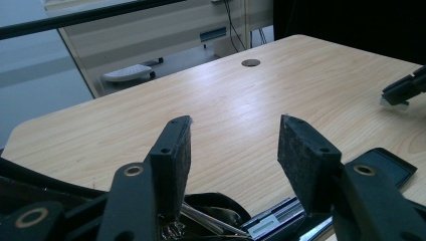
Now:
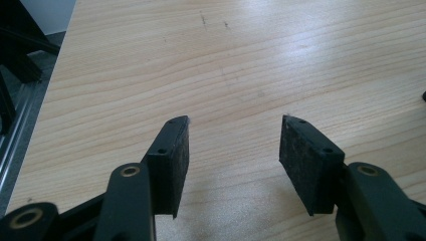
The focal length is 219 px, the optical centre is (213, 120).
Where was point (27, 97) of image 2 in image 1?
out of view
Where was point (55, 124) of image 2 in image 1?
out of view
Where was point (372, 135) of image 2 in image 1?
out of view
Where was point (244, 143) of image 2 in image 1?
out of view
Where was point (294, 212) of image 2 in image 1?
out of view
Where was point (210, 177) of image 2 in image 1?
out of view
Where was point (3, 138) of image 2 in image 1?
out of view
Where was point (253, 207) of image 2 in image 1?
out of view
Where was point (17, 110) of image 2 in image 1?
out of view
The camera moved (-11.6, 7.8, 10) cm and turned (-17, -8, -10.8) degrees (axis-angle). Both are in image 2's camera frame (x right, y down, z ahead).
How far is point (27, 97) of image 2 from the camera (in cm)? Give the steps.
In image 1: out of view, so can't triangulate
Depth by eye ≈ 108.9 cm
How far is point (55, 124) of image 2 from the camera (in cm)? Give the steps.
In image 1: out of view, so can't triangulate
Depth by eye ≈ 16.2 cm
